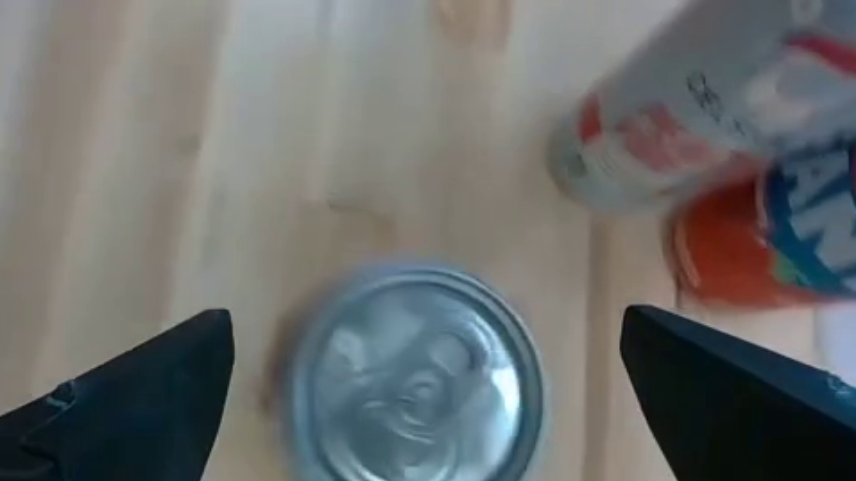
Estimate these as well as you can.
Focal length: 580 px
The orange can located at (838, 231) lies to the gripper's right.
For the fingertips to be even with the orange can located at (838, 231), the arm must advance 7.9 cm.
